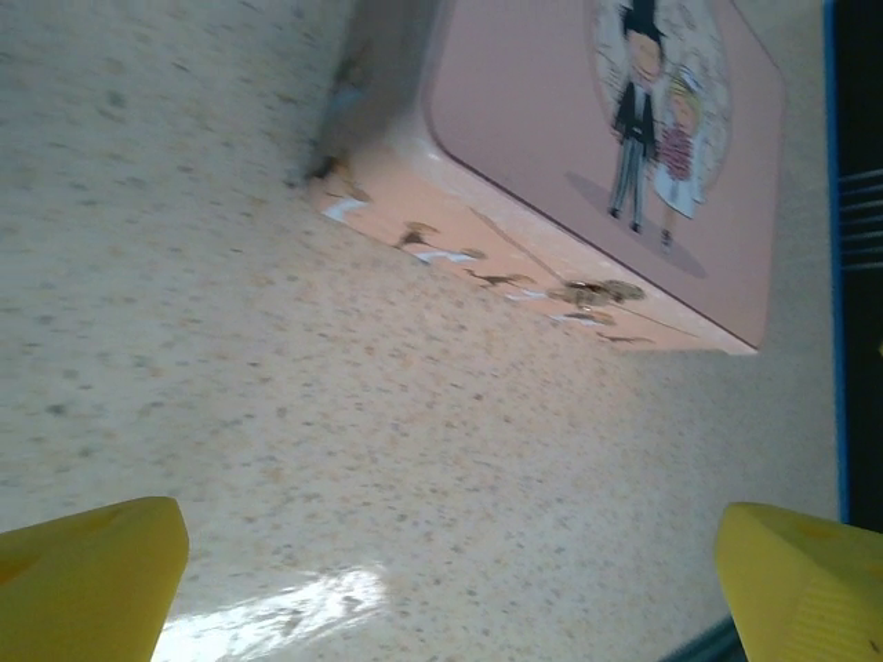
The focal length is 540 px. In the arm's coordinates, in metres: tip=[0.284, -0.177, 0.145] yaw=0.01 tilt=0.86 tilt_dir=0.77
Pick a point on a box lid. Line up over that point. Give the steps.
Box lid: at (552, 152)
Where the gripper would land: (216, 445)
Error right in the picture ≈ 0.083 m
Error up in the picture ≈ 0.104 m
Picture right, in the arm's axes = (cos(yaw), sin(yaw)) = (cos(0.01), sin(0.01)) = (1.000, 0.010)
Picture up, in the arm's axes = (-sin(yaw), cos(yaw)) = (-0.010, 1.000)
Move = error right × picture right + error up × picture up = 0.083 × (1.000, 0.010) + 0.104 × (-0.010, 1.000) = (0.082, 0.105) m
New position = tip + move = (0.284, -0.177) + (0.082, 0.105) = (0.366, -0.072) m
Distance to move = √(0.082² + 0.105²) = 0.133 m
Lined up to begin with (within 0.02 m)? 0.133 ≥ 0.02, so no
